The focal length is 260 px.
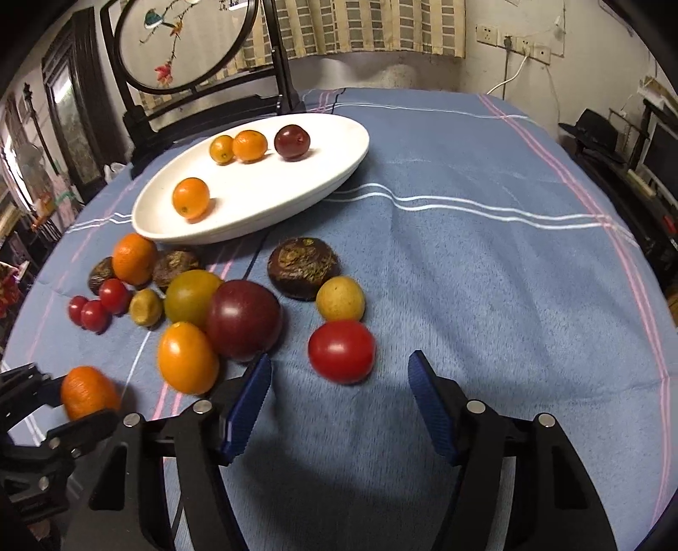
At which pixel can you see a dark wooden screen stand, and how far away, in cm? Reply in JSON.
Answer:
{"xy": [219, 111], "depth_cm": 34.8}

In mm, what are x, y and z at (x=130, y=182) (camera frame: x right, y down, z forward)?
(-416, -212, 360)

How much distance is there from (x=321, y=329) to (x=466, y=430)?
7.4cm

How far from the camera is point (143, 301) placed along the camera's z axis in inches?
5.58

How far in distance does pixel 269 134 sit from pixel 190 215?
17.5cm

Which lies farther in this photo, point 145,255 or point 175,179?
point 175,179

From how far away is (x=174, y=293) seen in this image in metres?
0.13

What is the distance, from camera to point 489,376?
0.11 meters

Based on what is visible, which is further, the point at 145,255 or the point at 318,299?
the point at 145,255

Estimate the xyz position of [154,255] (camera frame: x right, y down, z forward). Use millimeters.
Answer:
(-156, -28, 177)

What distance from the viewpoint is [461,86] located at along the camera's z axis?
716mm

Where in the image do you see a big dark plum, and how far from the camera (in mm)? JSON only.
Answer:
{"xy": [243, 318], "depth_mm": 112}

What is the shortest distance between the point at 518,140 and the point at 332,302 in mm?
368

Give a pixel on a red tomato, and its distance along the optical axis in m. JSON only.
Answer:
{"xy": [341, 349], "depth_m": 0.107}

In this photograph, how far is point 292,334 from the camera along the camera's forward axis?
0.461ft

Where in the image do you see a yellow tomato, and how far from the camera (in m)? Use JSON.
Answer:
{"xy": [186, 358], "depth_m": 0.104}

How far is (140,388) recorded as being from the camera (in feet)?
0.41

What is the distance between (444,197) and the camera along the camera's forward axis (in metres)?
0.20

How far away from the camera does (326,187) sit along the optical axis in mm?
168

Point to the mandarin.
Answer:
(88, 391)

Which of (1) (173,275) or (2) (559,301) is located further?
(1) (173,275)

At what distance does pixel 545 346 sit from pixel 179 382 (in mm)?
195
